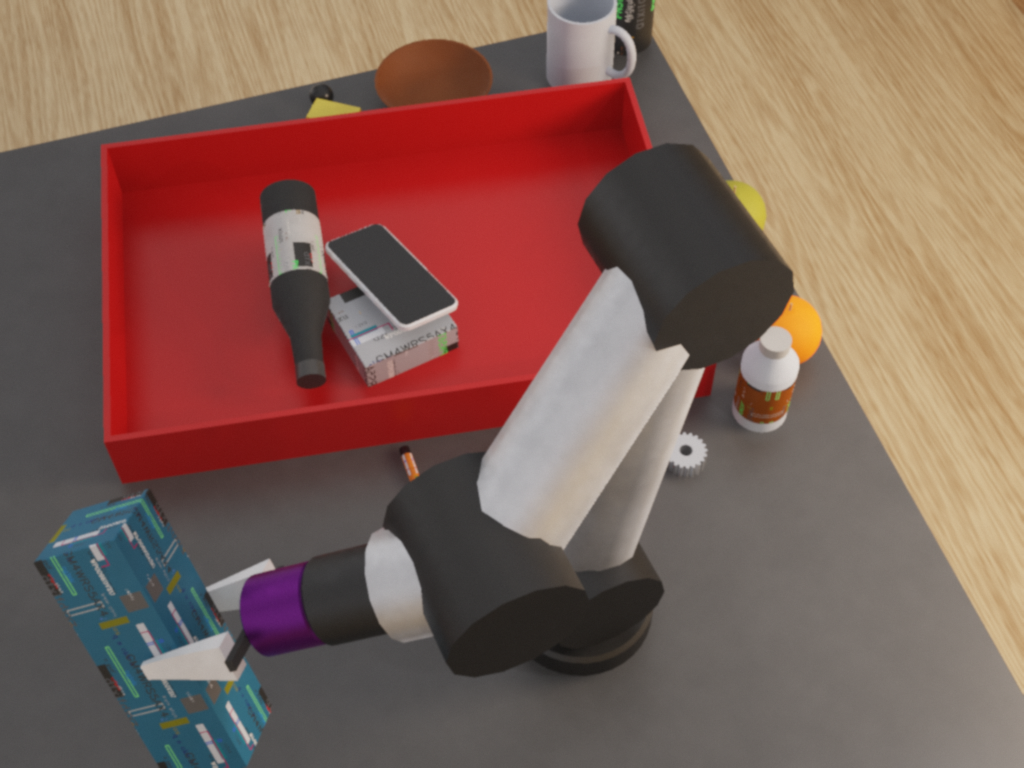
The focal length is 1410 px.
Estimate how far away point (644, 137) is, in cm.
156.8
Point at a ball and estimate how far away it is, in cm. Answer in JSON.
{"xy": [321, 93], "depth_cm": 168.3}
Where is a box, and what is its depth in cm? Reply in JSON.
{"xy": [383, 339], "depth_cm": 145.3}
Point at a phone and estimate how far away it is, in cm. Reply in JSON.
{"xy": [391, 277], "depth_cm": 148.0}
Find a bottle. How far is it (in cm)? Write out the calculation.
Location: (297, 273)
Edges: (270, 287), (327, 280)
Size in pixels = √((327 − 270)² + (287 − 280)²) = 57 px
True size ≈ 5.8 cm
Distance = focal length × true size / size in pixels = 1410 × 5.8 / 57 = 143.5 cm
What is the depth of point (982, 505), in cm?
219.7
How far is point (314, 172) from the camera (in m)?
1.640
